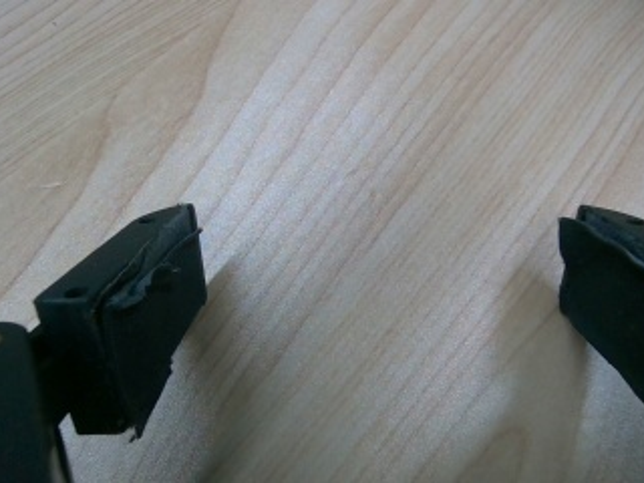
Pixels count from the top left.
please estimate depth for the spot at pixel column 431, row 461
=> about 8.3 centimetres
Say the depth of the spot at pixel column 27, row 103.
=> about 12.5 centimetres
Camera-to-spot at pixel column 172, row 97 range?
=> about 12.4 centimetres
